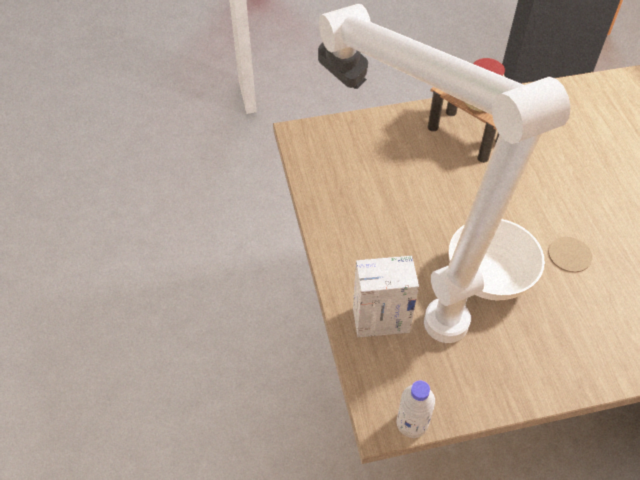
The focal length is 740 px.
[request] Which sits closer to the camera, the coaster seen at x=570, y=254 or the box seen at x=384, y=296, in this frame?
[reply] The box
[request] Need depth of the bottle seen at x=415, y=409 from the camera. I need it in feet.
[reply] 4.0 ft
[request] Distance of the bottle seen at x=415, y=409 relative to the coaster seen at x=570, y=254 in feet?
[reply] 1.7 ft
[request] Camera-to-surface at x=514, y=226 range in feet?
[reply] 4.8 ft
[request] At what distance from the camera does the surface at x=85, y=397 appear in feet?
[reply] 6.8 ft
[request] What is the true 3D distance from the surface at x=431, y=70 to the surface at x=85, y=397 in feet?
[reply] 4.9 ft
